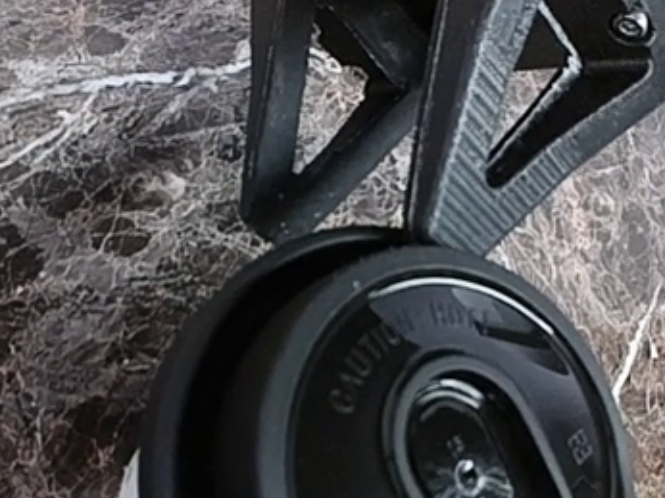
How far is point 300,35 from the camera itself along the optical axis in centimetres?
15.5

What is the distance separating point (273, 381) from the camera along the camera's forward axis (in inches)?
3.12

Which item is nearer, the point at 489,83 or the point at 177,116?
the point at 489,83

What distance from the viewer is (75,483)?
0.558 ft

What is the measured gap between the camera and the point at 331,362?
3.38 inches

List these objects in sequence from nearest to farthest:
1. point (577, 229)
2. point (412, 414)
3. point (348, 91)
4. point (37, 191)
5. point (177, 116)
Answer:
point (412, 414), point (37, 191), point (177, 116), point (348, 91), point (577, 229)

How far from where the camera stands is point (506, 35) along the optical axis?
0.348 ft

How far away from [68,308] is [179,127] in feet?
0.268

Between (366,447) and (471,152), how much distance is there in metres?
0.054

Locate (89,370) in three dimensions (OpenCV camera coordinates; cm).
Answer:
(-7.3, 3.5, 18.6)

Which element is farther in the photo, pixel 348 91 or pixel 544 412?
pixel 348 91

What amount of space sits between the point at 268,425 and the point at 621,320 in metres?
0.287

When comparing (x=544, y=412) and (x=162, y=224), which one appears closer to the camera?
(x=544, y=412)

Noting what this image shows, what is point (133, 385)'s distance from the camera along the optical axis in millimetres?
191

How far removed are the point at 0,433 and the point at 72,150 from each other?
0.097 metres

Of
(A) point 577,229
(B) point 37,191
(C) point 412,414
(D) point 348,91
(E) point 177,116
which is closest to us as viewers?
(C) point 412,414

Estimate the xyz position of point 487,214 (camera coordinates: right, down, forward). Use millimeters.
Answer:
(27, -6, 115)

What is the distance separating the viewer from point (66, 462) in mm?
171

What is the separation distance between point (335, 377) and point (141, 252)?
0.141 metres

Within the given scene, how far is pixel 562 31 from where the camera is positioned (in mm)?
128

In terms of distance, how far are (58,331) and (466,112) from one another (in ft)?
0.458

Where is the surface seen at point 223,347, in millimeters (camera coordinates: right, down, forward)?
(-15, 14, 90)

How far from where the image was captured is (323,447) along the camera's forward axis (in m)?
0.080
